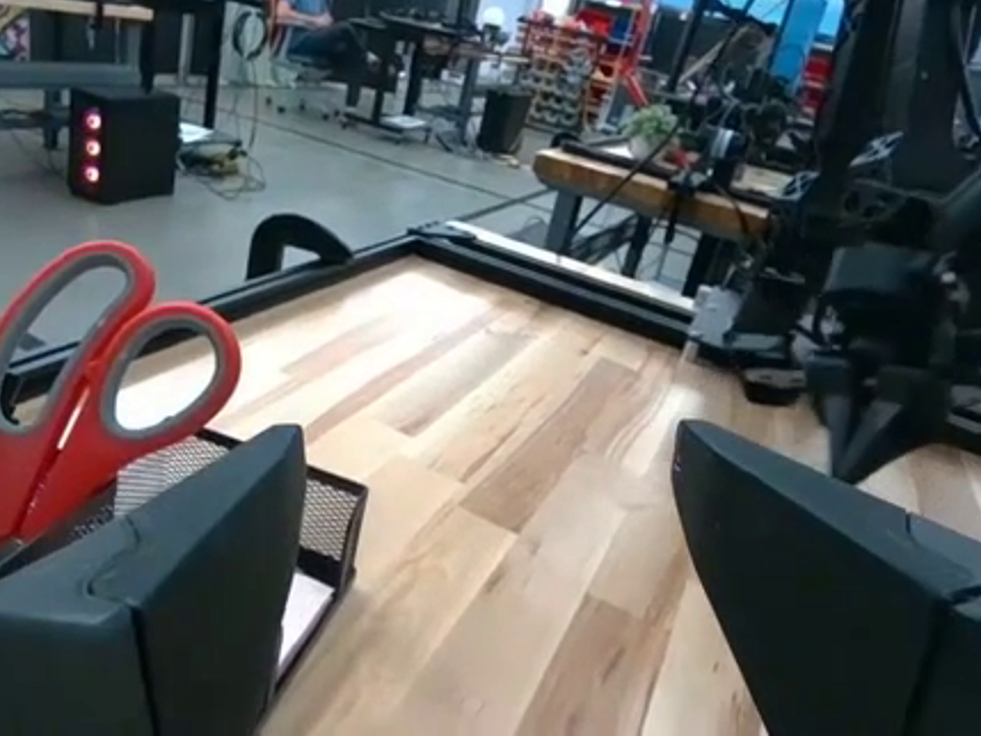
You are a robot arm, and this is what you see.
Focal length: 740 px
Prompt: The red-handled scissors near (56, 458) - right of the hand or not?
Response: no

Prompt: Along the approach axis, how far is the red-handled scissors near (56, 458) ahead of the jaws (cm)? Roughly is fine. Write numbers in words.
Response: ten centimetres

